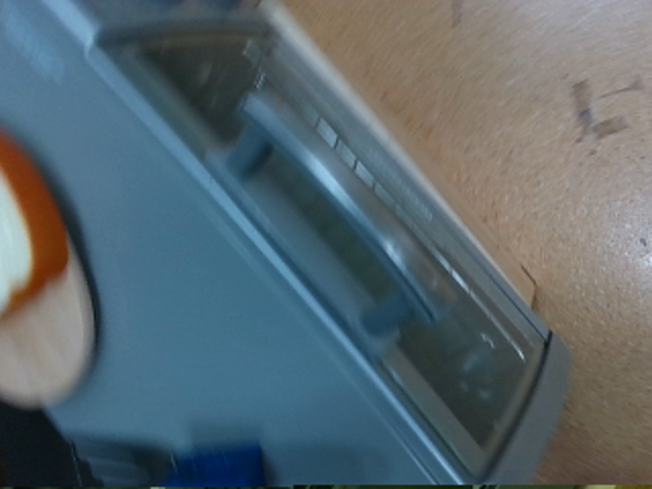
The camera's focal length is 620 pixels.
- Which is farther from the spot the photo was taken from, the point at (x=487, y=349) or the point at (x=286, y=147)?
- The point at (x=487, y=349).
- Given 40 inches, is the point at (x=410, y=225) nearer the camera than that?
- Yes.
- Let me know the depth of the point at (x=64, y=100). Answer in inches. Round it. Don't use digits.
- Twelve inches.
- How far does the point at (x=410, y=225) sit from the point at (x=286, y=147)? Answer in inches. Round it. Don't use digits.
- Six inches.
